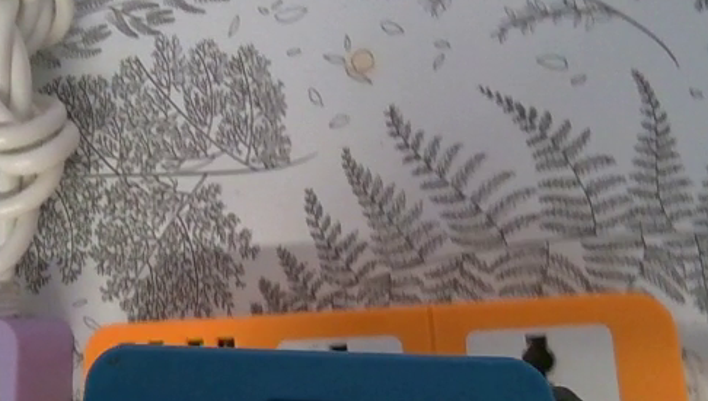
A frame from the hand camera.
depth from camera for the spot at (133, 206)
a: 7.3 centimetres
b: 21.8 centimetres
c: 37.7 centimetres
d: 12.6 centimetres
b: 21.8 centimetres
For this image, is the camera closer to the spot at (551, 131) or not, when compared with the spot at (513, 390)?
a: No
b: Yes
a: No
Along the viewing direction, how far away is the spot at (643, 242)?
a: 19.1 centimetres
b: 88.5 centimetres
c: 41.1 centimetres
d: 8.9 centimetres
a: 19.1 centimetres
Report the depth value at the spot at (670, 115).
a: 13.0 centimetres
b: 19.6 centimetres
b: 19.6 centimetres
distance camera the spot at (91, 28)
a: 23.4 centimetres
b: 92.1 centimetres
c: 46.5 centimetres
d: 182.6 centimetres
a: 23.4 centimetres
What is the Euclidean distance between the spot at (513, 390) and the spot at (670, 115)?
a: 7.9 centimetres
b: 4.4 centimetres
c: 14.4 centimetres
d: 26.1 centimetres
c: 14.4 centimetres
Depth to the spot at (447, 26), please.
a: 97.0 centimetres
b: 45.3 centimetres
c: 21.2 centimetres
c: 21.2 centimetres
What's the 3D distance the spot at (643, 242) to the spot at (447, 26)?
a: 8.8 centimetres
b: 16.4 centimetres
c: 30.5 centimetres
a: 8.8 centimetres
